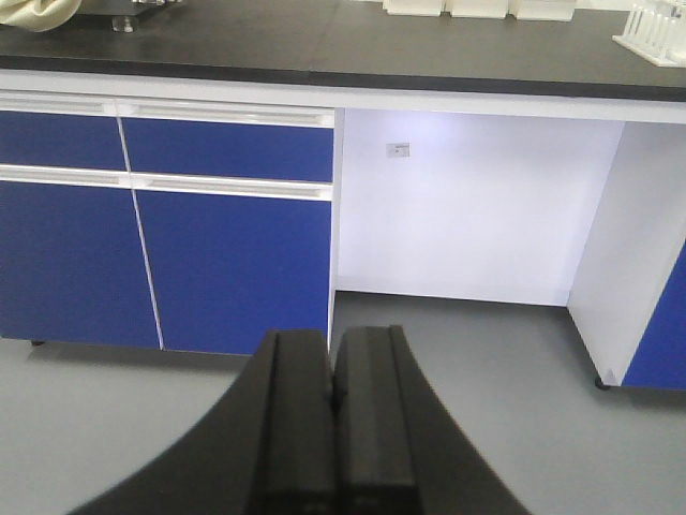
Let me know the depth of the spot at (489, 359).
[A] 52 inches
[B] 26 inches

A

From where this photo was taken, how far away is the spot at (409, 420)? A rough figure will do.

3 inches

Find which of the spot at (447, 241) and the spot at (509, 64) lies farther from the camera.
[A] the spot at (509, 64)
[B] the spot at (447, 241)

B

nearer the camera? the spot at (414, 182) or the spot at (113, 251)
[A] the spot at (414, 182)
[B] the spot at (113, 251)

B

Calculate the distance from the spot at (338, 475) to the spot at (414, 182).
[A] 175 inches
[B] 77 inches
[C] 116 inches
[D] 51 inches

D

Camera distance of the spot at (338, 475)?
[A] 5 inches
[B] 2 inches
[C] 3 inches
[D] 8 inches

C

